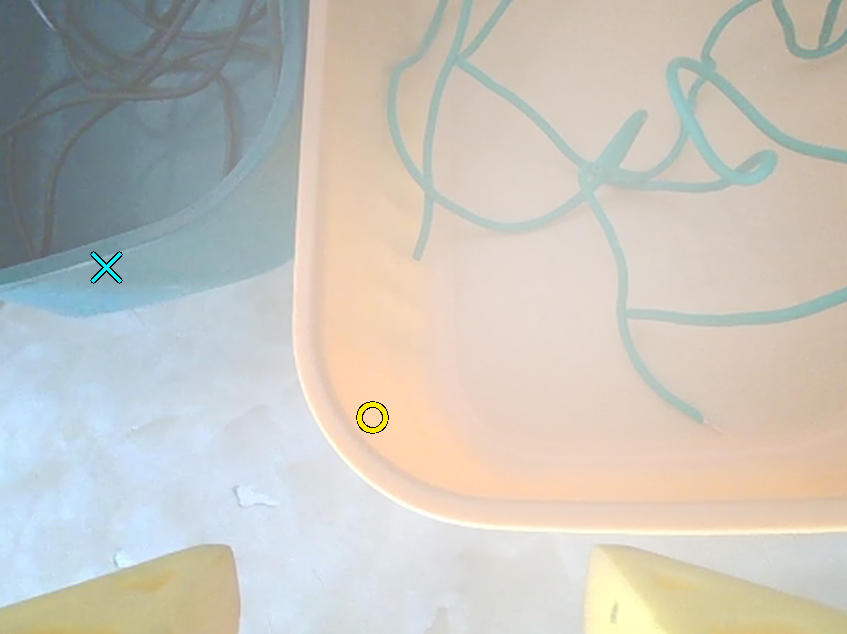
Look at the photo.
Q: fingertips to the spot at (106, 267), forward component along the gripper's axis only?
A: Approximately 12.4cm.
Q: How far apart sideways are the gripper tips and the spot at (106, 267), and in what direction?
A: Something like 8.9cm left.
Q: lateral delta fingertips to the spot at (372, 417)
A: Estimate: 0.9cm left.
